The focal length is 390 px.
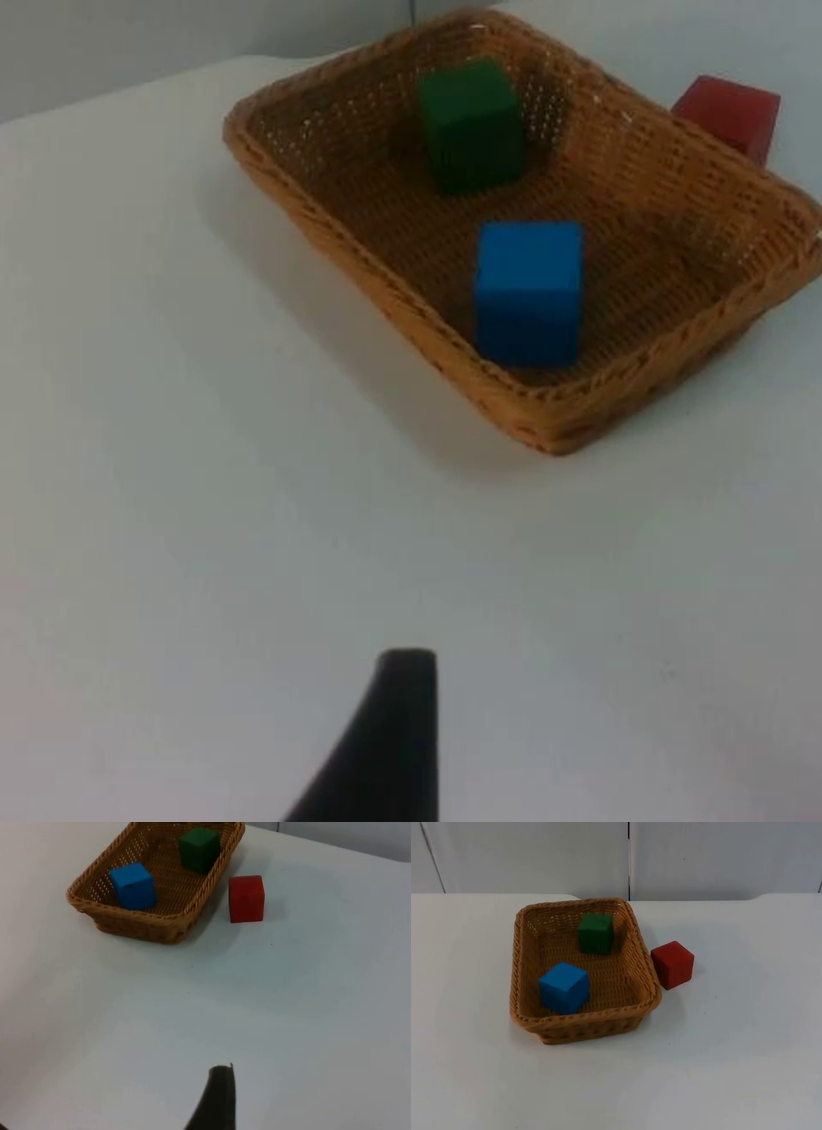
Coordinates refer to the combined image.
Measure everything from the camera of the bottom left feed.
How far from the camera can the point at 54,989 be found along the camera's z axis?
1.719ft

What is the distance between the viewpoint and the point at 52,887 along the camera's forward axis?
676mm

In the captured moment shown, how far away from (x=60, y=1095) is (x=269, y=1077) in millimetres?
225

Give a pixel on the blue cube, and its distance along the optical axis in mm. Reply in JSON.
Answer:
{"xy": [133, 885], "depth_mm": 569}

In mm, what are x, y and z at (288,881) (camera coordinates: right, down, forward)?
(139, -177, 656)

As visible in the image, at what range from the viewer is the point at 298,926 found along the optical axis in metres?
0.581

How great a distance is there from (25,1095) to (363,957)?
450mm

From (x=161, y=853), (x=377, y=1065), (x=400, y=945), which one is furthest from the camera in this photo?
(x=161, y=853)

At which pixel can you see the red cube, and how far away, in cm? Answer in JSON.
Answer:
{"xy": [245, 898], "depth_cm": 55.9}

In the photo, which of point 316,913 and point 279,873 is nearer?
point 316,913

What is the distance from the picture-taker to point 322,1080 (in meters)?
0.418

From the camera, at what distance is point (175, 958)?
0.550 m

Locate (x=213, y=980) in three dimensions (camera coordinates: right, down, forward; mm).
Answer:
(12, -9, 520)

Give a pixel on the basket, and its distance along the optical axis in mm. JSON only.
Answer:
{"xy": [136, 928], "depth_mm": 548}

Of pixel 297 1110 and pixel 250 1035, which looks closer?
pixel 297 1110

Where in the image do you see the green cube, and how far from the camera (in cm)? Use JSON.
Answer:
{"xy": [199, 849], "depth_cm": 62.5}

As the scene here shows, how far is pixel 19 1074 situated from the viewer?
0.442 m

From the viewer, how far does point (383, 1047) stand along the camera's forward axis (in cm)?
44.2

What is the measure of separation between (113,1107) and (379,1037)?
0.999ft

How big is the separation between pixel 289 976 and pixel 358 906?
185mm

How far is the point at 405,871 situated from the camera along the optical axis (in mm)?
656
